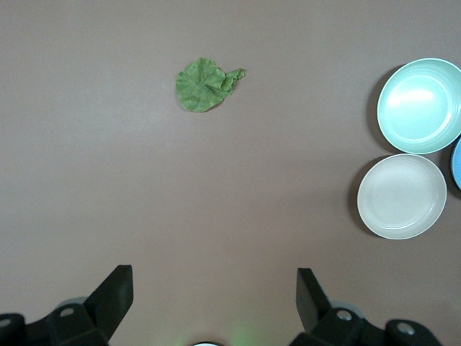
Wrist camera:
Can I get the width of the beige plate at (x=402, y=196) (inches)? 7.9 in wide.
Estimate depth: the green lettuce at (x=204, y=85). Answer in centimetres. About 60.3 cm.
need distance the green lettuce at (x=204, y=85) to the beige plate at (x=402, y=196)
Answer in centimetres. Best guess: 51.2 cm.
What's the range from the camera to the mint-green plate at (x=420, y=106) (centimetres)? Around 60.2 cm.
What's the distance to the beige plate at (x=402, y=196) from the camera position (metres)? Somewhere near 0.635 m.
